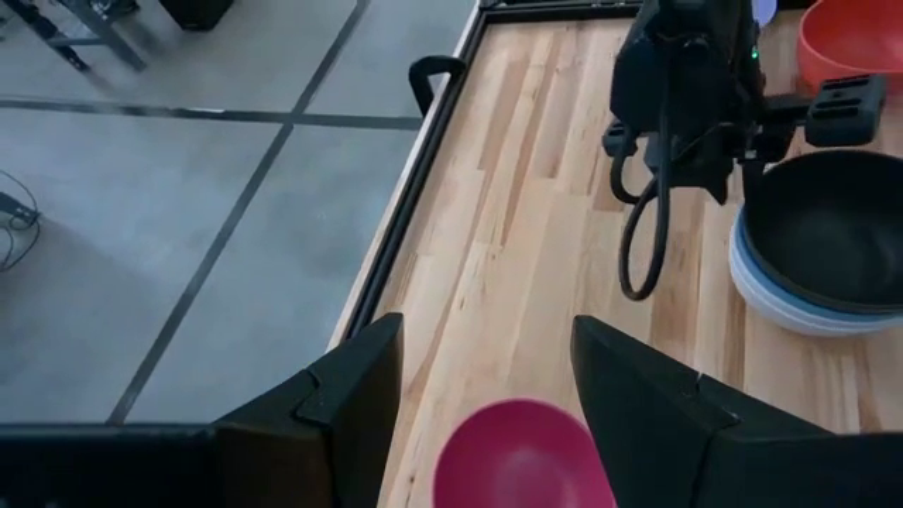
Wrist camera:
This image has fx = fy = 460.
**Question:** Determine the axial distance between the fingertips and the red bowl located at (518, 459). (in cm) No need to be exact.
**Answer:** It's 23cm.

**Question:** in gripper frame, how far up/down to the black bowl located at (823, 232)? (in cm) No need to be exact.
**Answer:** Go 6cm down.

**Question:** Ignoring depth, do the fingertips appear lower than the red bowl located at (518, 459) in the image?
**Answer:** No.

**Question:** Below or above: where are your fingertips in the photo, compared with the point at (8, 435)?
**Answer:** The fingertips appear above the point at (8, 435) in the photo.

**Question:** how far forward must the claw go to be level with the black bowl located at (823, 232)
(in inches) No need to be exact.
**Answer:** Approx. 12in.

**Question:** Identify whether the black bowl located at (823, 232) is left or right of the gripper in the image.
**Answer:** My answer: right.

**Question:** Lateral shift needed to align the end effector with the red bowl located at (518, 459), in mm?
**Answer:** 48mm right, roughly.

